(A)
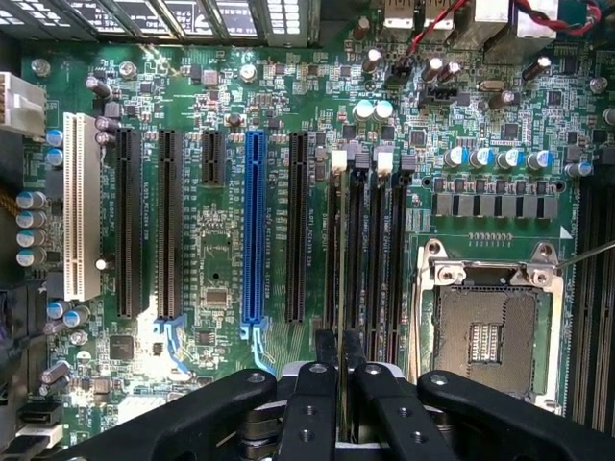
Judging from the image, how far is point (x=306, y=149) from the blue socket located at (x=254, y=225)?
Approximately 1.7 inches
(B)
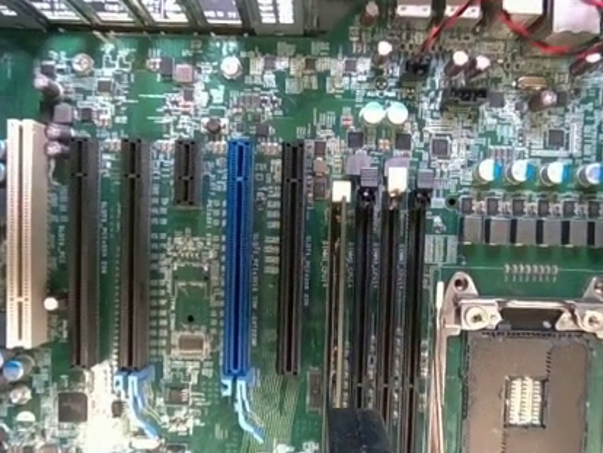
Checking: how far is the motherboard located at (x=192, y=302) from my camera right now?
Approximately 8.9 inches
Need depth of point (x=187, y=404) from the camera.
Approximately 8.9 inches
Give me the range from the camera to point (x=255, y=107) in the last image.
Approximately 8.9 inches
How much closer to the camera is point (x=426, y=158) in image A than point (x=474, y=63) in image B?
1.4 inches
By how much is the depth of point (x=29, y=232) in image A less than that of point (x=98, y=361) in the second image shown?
1.7 inches
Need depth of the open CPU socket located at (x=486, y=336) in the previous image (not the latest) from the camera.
Approximately 7.4 inches
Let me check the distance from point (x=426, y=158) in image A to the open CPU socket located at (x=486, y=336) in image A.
Approximately 3.7 inches
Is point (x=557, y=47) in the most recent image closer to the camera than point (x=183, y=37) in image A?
Nope
